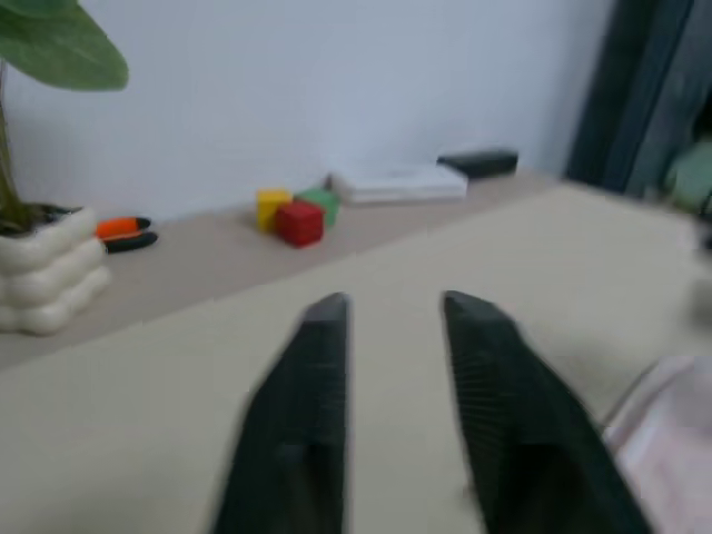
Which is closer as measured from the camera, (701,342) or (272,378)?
(272,378)

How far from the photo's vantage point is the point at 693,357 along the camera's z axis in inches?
14.11

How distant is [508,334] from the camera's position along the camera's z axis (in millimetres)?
75

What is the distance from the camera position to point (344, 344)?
0.265 ft

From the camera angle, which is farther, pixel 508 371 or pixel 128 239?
pixel 128 239

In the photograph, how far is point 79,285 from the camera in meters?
0.361

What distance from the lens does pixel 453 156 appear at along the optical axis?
2.405ft

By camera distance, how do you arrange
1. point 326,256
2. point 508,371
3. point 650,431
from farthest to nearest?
point 326,256, point 650,431, point 508,371

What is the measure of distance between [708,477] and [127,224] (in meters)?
0.532

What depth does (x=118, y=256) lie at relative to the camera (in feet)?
1.461

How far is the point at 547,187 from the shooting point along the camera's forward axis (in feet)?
2.522

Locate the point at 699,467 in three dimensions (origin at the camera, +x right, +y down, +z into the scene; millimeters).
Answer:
(200, 115, 252)

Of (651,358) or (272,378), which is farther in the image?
(651,358)

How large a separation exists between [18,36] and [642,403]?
0.459 m

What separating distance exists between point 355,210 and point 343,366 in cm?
52.9

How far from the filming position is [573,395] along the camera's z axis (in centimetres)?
6.5

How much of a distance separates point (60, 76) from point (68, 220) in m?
0.125

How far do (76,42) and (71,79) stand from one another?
0.105 feet

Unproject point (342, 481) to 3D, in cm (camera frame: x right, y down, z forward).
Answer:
(-0.2, 3.3, 6.9)

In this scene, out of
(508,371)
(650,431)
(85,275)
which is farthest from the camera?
(85,275)

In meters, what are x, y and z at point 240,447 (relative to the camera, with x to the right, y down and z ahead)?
(-0.016, 0.025, 0.060)

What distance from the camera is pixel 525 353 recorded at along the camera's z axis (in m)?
0.071

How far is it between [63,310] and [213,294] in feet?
0.377
